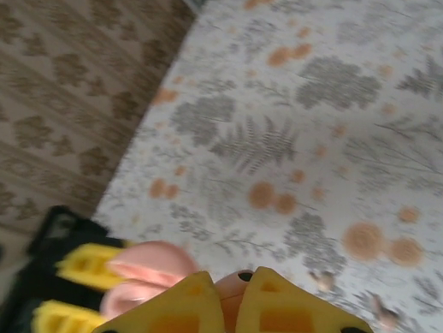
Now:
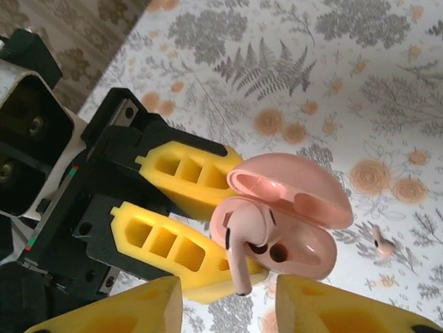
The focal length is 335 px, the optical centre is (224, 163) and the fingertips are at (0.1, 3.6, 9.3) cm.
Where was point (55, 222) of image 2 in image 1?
out of view
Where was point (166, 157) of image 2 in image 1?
[80, 258]
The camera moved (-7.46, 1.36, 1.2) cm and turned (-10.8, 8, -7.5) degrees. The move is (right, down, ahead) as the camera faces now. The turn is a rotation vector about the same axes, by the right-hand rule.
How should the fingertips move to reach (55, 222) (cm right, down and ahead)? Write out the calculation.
Match in image 1: out of view, so can't triangulate
Depth by eye ≈ 14.0 cm
Right of the camera = (x − centre x) × depth ÷ focal length = (55 − 224) × 14.0 ÷ 335 = -7.1 cm
Down from the camera = (y − centre y) × depth ÷ focal length = (222 − 163) × 14.0 ÷ 335 = 2.5 cm
From the fingertips = (right, down, depth) − fingertips = (-7.1, 2.5, 14.0) − (0.1, 3.6, 9.3) = (-7.2, -1.1, 4.7) cm
Between the fingers? no
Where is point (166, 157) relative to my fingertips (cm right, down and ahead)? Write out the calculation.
Match in image 1: (80, 258)
Lens distortion: small
Corrected for the turn = (80, 258) rotated by (10.8, -8, 7.5) degrees = (18, 174)
Parallax in x = 18 − 166 = -148 px
Pixels from centre = 18 − 224 = -206 px
Depth = (focal length × move right − pixels from centre × move ahead) ÷ parallax = (335 × (-7.46) − (-206) × 1.2) ÷ (-148) = (-2499.1 − (-247.2)) ÷ (-148) = -2251.9 ÷ (-148) = 15.2 cm
Right of the camera = (x − centre x) × depth ÷ focal length = (166 − 224) × 15.2 ÷ 335 = -2.6 cm
Down from the camera = (y − centre y) × depth ÷ focal length = (157 − 163) × 15.2 ÷ 335 = -0.3 cm
From the fingertips = (right, down, depth) − fingertips = (-2.6, -0.3, 15.2) − (0.1, 3.6, 9.3) = (-2.7, -3.9, 5.9) cm
Between the fingers? no
